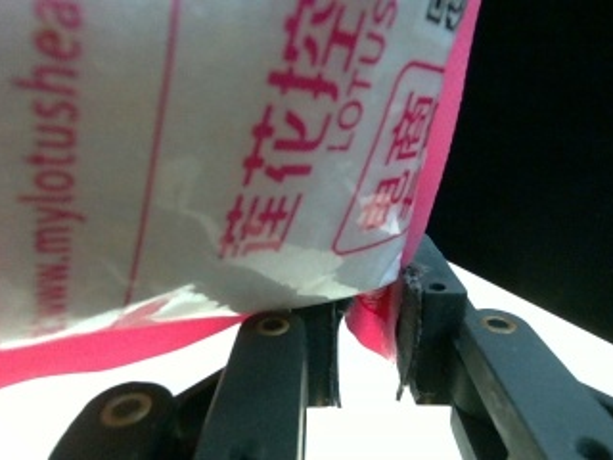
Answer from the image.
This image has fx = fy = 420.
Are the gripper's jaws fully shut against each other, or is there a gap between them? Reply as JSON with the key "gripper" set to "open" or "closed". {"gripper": "open"}
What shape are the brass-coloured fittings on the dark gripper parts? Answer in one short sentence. They are round.
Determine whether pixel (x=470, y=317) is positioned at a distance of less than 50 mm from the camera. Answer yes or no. no
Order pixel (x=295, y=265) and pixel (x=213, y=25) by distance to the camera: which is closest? pixel (x=213, y=25)
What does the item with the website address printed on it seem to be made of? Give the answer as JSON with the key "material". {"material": "plastic"}
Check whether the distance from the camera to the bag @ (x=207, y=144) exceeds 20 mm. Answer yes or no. yes
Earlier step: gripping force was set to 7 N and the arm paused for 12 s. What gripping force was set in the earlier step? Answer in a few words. 7 N
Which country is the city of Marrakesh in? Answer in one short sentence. Marrakesh is in Morocco.
